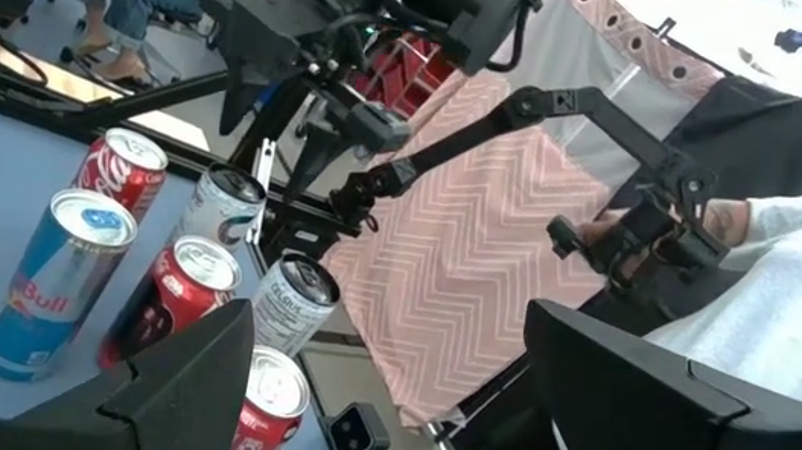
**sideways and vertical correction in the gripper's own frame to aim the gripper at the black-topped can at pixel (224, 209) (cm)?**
It's 10.5 cm to the left and 5.6 cm down in the gripper's frame.

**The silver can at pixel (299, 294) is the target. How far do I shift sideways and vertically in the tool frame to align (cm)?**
The in-plane displacement from the gripper axis to the silver can at pixel (299, 294) amounts to 4.2 cm to the left and 9.6 cm down.

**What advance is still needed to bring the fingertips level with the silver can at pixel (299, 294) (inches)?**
8.0 in in the pointing direction.

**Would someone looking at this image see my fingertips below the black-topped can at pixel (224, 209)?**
Yes.

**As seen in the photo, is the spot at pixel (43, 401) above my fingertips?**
No.

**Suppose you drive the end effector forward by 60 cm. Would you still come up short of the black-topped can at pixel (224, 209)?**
No

